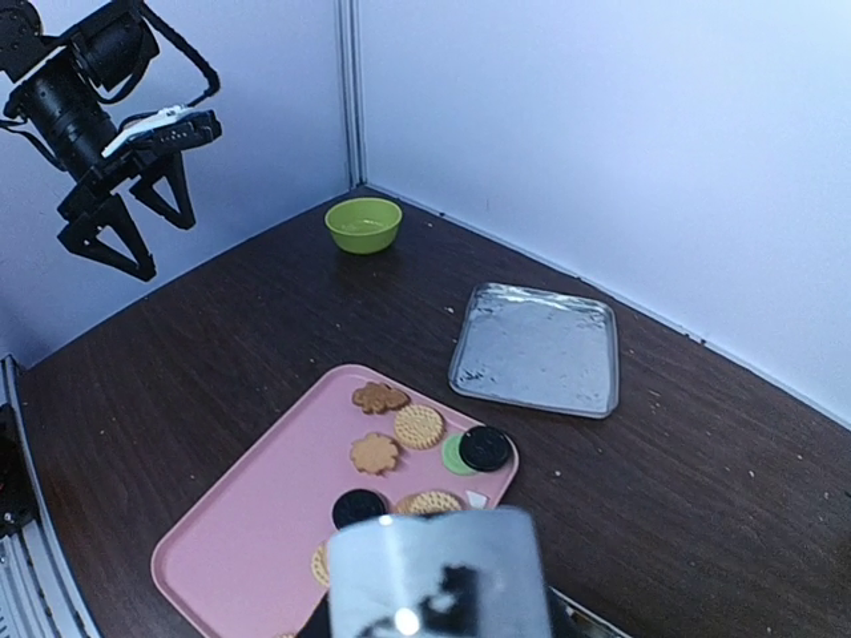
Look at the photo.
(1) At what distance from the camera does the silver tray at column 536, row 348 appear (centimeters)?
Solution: I'd say 51.9 centimeters.
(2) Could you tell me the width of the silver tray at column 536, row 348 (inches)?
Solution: Close to 7.5 inches.
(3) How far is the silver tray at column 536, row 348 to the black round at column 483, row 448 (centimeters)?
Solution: Best guess: 16.7 centimeters.
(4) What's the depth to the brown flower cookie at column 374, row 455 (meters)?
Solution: Around 0.395 meters.
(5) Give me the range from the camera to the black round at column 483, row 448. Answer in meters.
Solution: Somewhere near 0.394 meters.
